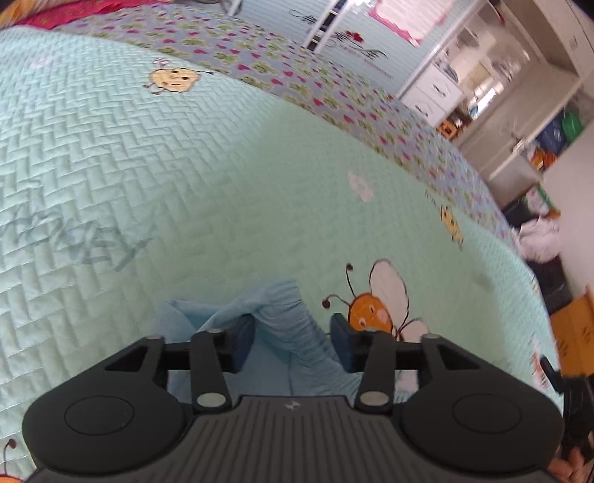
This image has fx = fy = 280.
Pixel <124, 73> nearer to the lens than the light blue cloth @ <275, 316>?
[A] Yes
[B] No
B

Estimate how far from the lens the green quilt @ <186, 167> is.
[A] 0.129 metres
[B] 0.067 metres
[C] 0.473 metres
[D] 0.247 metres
D

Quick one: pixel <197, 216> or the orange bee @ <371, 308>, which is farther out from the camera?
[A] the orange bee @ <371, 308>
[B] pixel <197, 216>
A

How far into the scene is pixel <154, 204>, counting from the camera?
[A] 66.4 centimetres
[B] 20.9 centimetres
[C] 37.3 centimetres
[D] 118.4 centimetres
B

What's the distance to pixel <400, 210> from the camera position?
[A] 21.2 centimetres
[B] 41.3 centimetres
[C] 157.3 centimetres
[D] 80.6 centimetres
B

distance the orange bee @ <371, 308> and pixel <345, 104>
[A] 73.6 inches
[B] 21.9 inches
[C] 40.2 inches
B

